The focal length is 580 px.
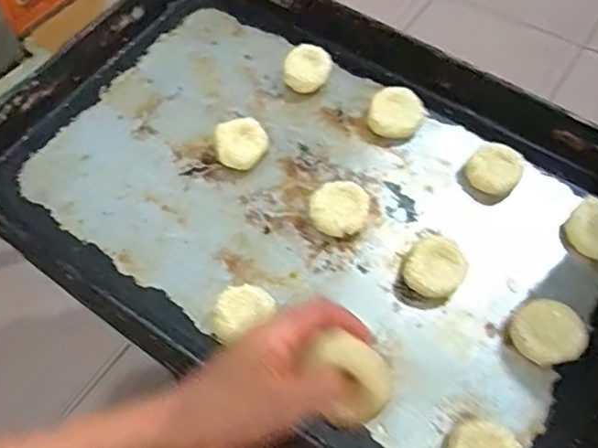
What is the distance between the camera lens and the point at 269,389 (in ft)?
0.98

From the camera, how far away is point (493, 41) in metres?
1.61

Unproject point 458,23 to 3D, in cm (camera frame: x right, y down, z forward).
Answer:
(44.5, -56.4, 165.9)

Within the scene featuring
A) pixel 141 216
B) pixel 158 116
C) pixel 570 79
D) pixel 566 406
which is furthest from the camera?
pixel 570 79

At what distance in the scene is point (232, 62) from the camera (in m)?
0.66

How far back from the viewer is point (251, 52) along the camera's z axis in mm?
665

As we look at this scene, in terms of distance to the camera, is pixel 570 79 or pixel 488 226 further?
pixel 570 79

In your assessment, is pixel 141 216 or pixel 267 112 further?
pixel 267 112

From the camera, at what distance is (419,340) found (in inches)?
20.15

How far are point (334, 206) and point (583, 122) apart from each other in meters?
0.26

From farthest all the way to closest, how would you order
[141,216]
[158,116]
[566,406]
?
[158,116] → [141,216] → [566,406]

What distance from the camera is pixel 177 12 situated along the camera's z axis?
695mm

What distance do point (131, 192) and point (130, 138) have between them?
69 mm

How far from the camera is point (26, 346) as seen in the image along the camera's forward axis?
3.705ft

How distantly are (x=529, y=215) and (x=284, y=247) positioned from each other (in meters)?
0.25

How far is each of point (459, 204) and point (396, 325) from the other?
14.9 centimetres

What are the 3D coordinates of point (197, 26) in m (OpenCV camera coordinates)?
(-0.120, -0.233, 0.676)

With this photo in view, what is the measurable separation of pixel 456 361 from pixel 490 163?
0.20 meters

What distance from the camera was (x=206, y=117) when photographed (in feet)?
2.03

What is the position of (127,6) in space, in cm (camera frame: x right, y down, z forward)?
(-19.3, -24.5, 64.1)

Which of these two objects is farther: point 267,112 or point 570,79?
point 570,79

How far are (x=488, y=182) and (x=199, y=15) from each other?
385 mm

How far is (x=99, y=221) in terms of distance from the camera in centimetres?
54.5
